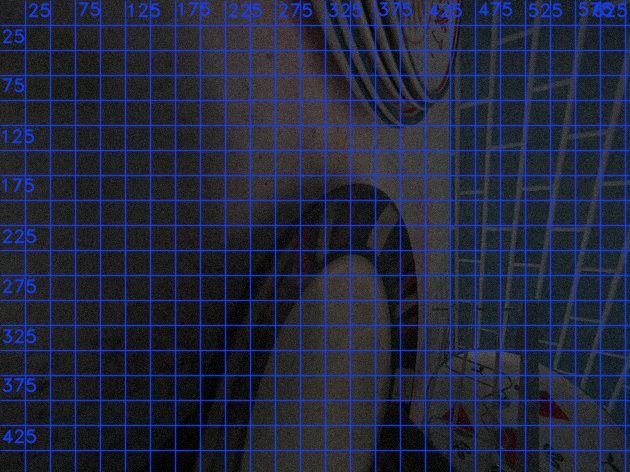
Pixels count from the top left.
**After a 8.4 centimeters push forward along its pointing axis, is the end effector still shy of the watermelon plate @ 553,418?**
yes

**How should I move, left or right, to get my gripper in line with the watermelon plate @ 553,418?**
right

